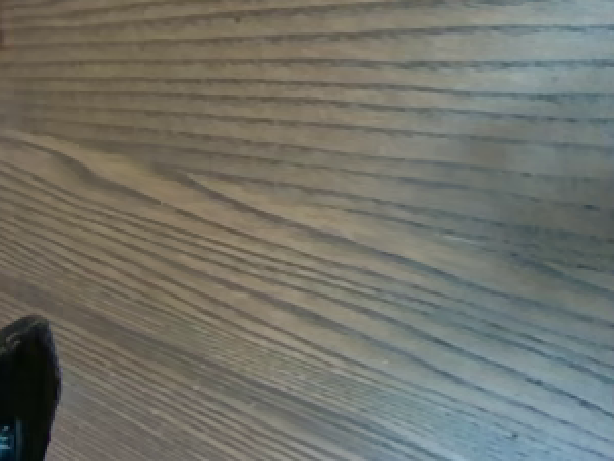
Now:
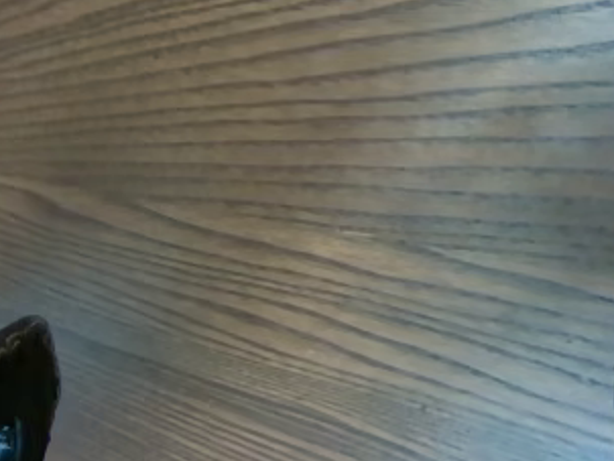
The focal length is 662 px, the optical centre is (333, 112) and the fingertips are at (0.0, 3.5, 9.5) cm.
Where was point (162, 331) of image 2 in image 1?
[204, 322]
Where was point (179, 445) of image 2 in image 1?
[209, 447]
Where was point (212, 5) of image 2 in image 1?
out of view
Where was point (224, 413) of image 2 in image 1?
[269, 418]
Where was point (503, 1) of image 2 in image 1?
out of view
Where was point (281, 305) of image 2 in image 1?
[355, 308]
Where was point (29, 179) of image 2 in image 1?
[61, 140]
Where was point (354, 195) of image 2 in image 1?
[463, 198]
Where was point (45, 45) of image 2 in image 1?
out of view
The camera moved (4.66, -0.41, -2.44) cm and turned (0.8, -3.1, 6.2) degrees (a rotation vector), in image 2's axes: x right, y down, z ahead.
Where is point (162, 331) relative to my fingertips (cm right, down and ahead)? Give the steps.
Match in image 1: (204, 322)
Lens distortion: small
Without the rotation = (204, 322) rotated by (-0.8, 3.1, -6.2) degrees = (264, 341)
Disparity in x = 264 - 162 = 102 px
Pixels from centre = 264 - 333 = -69 px
Depth = (focal length * move right - pixels from centre * move ahead) / disparity = (662 * 4.66 - (-69) * (-2.44)) / 102 = (3084.92 - 168.36) / 102 = 2916.56 / 102 = 28.6 cm
Right of the camera = (x - centre x) * depth / focal length = (162 - 333) * 28.6 / 662 = -7.4 cm
Down from the camera = (y - centre y) * depth / focal length = (331 - 112) * 28.6 / 662 = 9.5 cm
From the fingertips = (right, down, depth) - fingertips = (-7.4, 9.5, 28.6) - (0.0, 3.5, 9.5) = (-7.4, 6.0, 19.1) cm
Between the fingers? no
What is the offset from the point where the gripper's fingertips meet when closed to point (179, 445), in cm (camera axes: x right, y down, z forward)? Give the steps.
Match in image 1: (209, 447)
Lens distortion: small
Without the rotation = (209, 447) rotated by (-0.8, 3.1, -6.2) degrees = (282, 466)
Disparity in x = 282 - 179 = 103 px
Pixels from centre = 282 - 333 = -51 px
Depth = (focal length * move right - pixels from centre * move ahead) / disparity = (662 * 4.66 - (-51) * (-2.44)) / 103 = (3084.92 - 124.44) / 103 = 2960.48 / 103 = 28.7 cm
Right of the camera ~ -6.7 cm
Down from the camera ~ 14.6 cm
From the fingertips = (right, down, depth) - fingertips = (-6.7, 14.6, 28.7) - (0.0, 3.5, 9.5) = (-6.7, 11.1, 19.2) cm
Between the fingers? no
